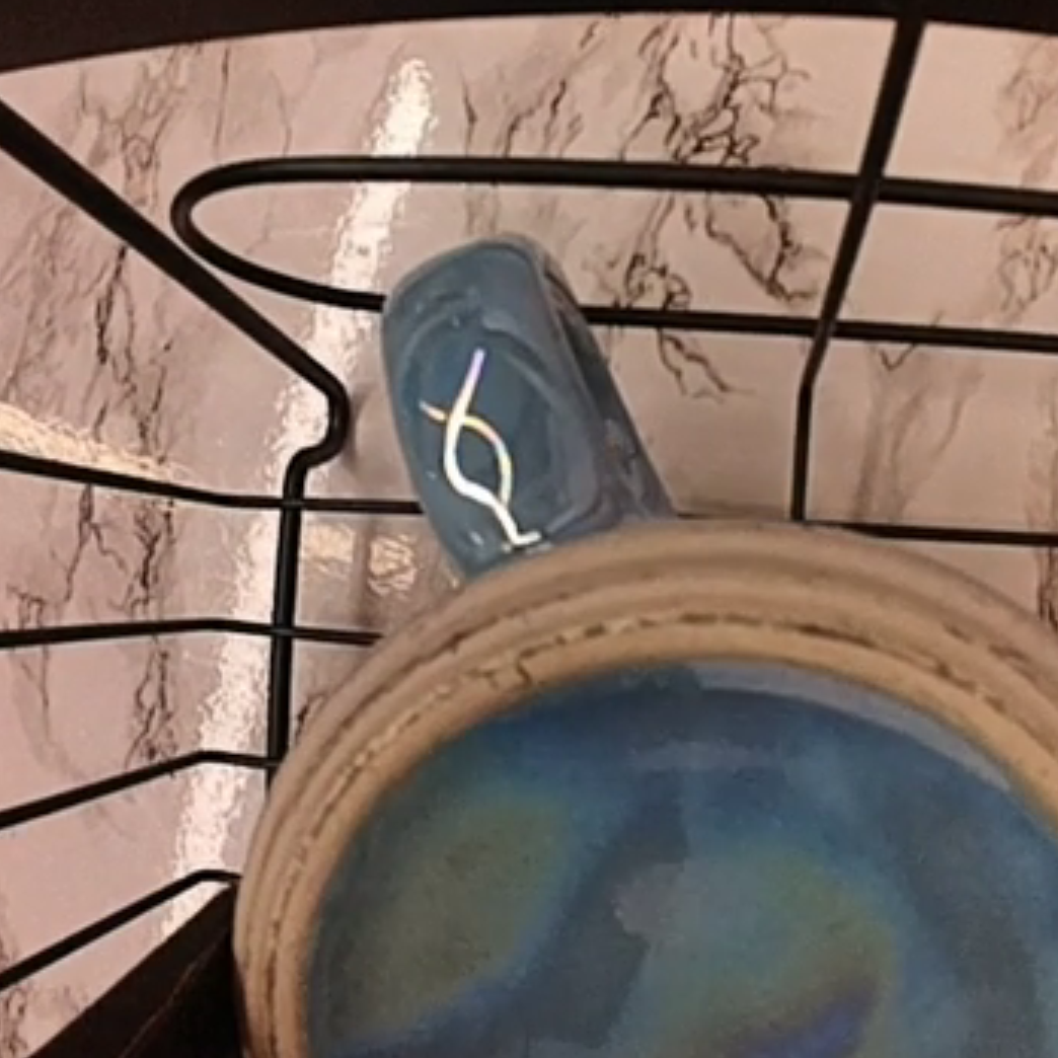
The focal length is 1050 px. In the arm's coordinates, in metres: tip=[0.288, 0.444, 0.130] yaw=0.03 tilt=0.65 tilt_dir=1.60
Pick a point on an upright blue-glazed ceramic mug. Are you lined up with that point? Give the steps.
Upright blue-glazed ceramic mug: at (725, 916)
Where the gripper would land if lowered vertically: (708, 942)
Gap right in the image ≈ 0.001 m
Gap up in the image ≈ 0.010 m
Image right, in the arm's axes = (cos(yaw), sin(yaw)) = (cos(0.03), sin(0.03)) = (1.000, 0.030)
Image up, in the arm's axes = (-sin(yaw), cos(yaw)) = (-0.030, 1.000)
Move = gap right × image right + gap up × image up = 0.001 × (1.000, 0.030) + 0.010 × (-0.030, 1.000) = (0.001, 0.010) m
Goal = tip + move = (0.288, 0.444) + (0.001, 0.010) = (0.289, 0.454) m
Length of the move = √(0.001² + 0.010²) = 0.010 m
Lined up (within 0.02 m)? 0.010 < 0.02, so yes
